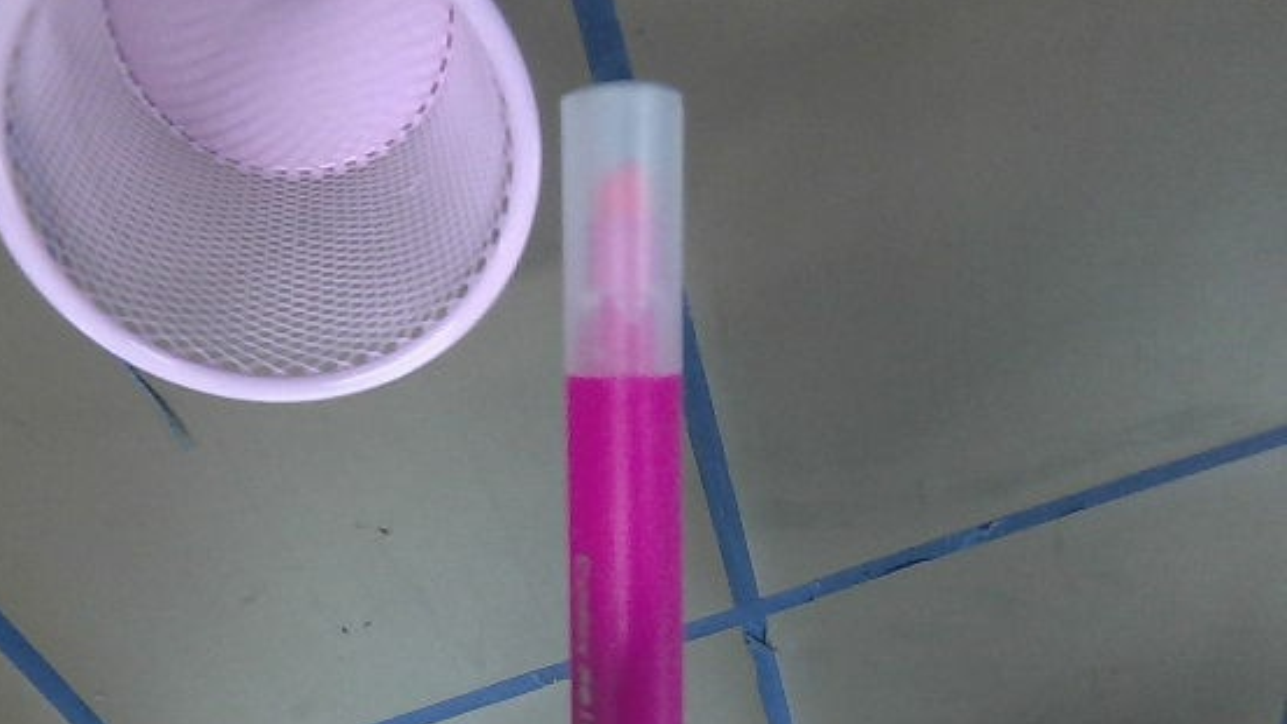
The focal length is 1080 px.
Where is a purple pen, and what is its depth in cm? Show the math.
Location: (622, 126)
Opposite edges: (572, 555), (681, 555)
Size in the image = 681 - 572 = 109 px
Actual size ≈ 1.4 cm
Depth = focal length · actual size / size in the image = 1080 · 1.4 / 109 = 13.9 cm
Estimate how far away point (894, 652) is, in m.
0.434
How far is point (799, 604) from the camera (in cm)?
40.8
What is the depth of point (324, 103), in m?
0.257
